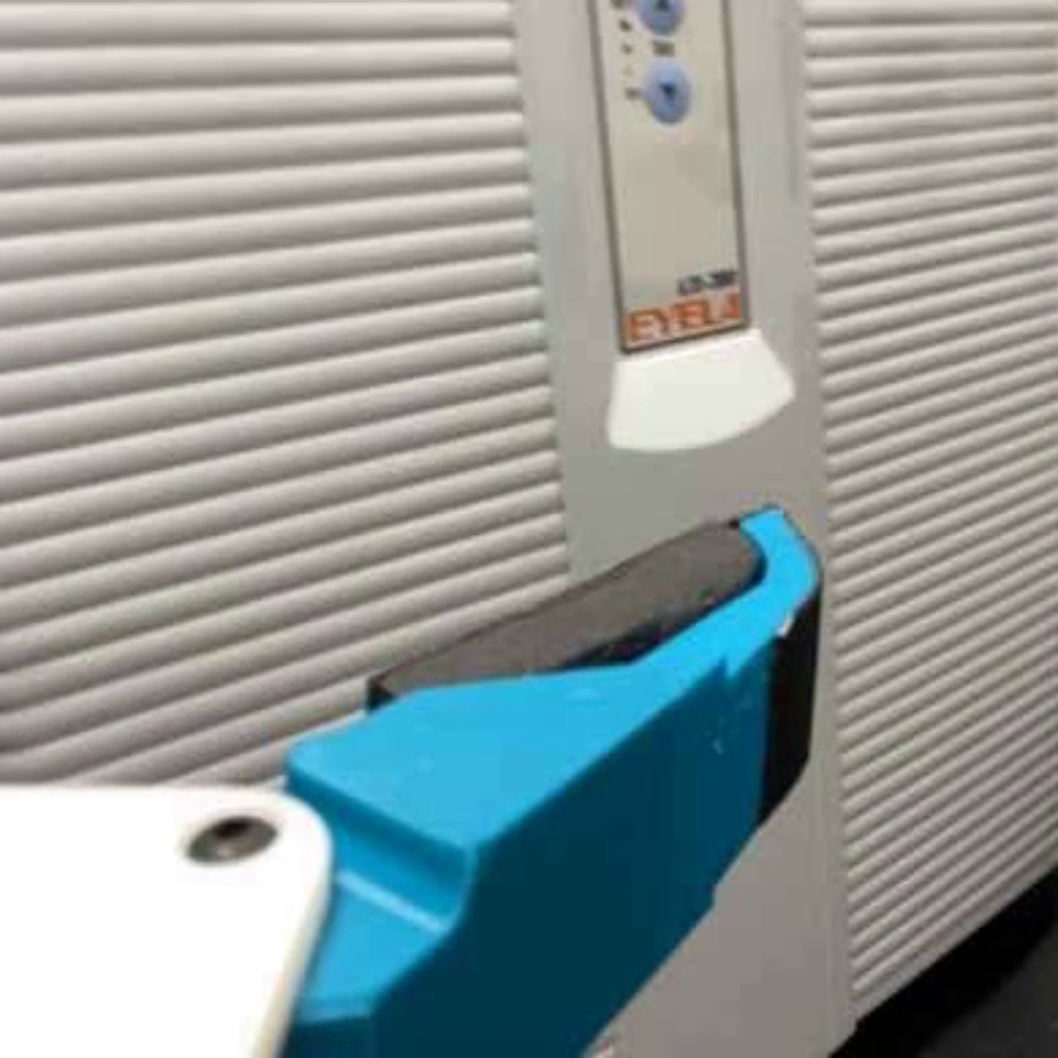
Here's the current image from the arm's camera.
### Give me the width of the pale lip, please.
approximately 2.4 cm

### How much distance separates the camera from the control panel?
approximately 26.4 cm

### What depth would a depth sensor at the camera report for the pale lip?
approximately 27.5 cm

